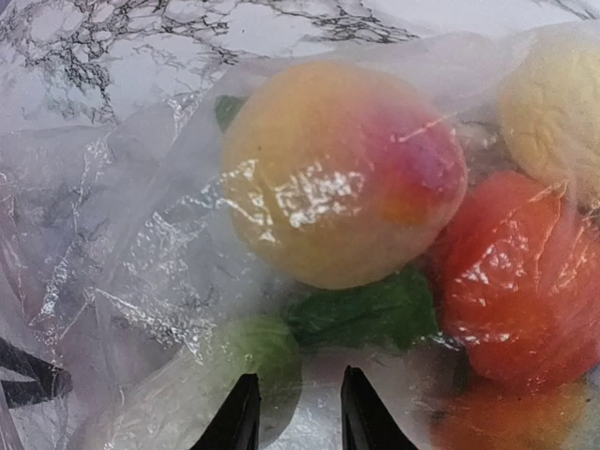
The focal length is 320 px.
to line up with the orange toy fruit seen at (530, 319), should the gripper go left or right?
Right
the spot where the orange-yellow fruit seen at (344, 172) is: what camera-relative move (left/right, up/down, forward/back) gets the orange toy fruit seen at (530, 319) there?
5.4 cm to the left, 4.0 cm up, 1.0 cm forward
